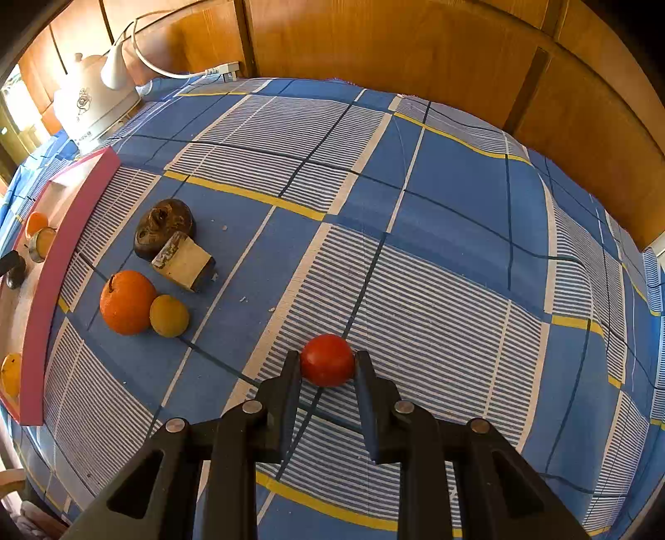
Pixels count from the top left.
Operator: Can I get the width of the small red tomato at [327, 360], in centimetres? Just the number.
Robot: 2.5
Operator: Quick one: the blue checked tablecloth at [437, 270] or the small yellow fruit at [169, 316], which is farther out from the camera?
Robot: blue checked tablecloth
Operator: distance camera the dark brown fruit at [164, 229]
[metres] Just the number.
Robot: 0.138
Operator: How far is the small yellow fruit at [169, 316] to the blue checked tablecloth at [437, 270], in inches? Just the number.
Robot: 6.2
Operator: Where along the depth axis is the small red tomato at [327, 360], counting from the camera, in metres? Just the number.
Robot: 0.111
